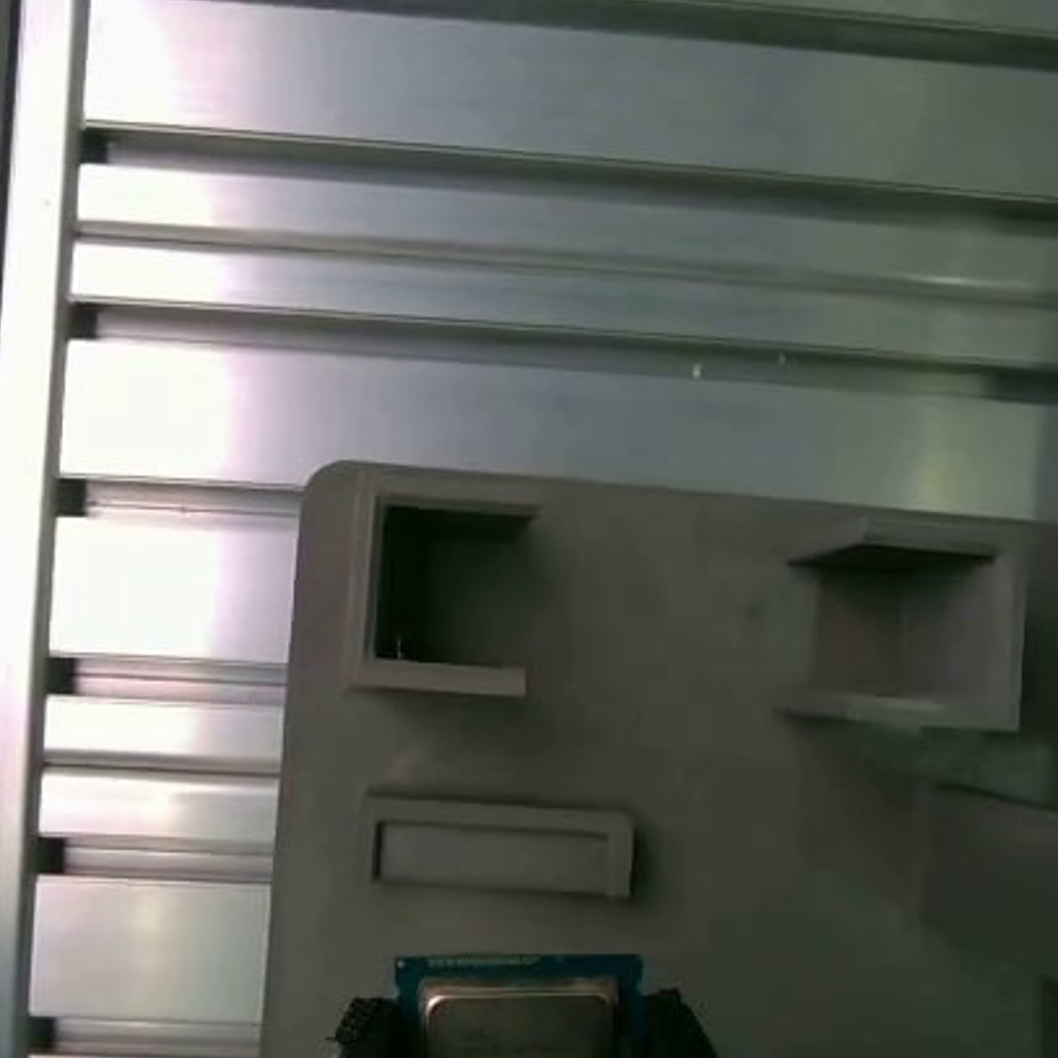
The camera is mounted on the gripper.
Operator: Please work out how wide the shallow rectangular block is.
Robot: 1.9 centimetres.
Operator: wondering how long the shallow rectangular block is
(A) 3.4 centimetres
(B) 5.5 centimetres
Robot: B
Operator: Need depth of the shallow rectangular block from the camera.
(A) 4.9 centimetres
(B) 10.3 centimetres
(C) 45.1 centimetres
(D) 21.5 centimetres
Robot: D
